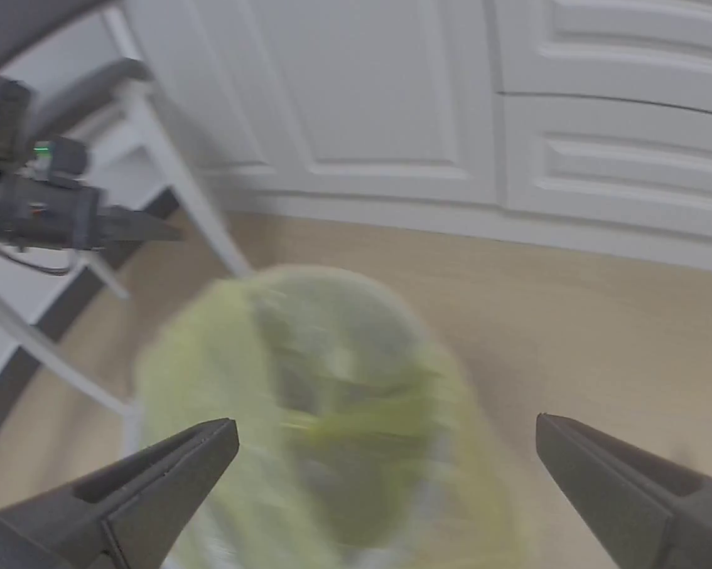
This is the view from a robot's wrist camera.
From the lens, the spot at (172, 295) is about 70.3 cm away.
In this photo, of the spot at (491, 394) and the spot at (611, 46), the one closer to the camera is the spot at (611, 46).
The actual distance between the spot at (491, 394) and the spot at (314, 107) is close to 50.0 cm.
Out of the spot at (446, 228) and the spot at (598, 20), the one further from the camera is the spot at (446, 228).
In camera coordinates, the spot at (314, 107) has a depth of 48.4 cm.
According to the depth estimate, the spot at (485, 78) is 33.3 cm from the camera.
